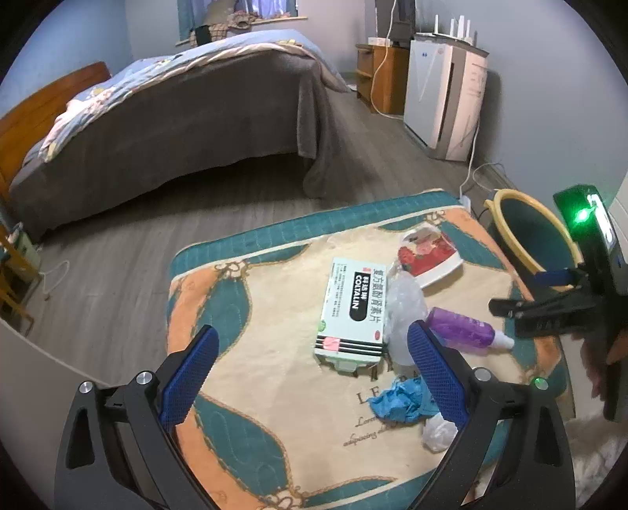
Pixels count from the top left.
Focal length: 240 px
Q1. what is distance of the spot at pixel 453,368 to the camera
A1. 0.070m

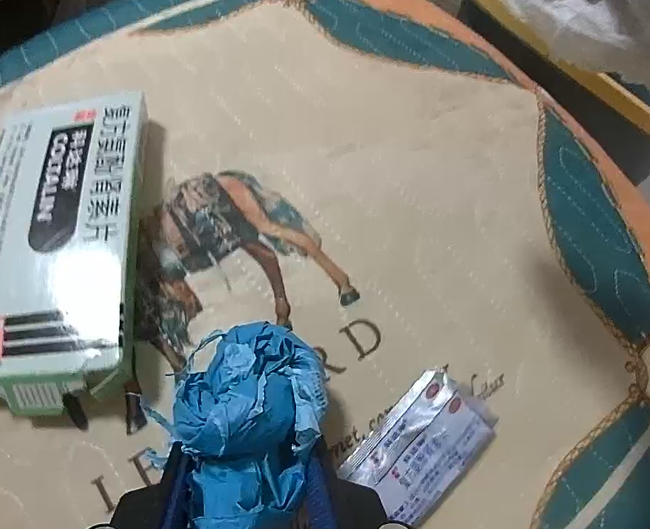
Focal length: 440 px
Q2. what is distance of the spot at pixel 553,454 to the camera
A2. 0.139m

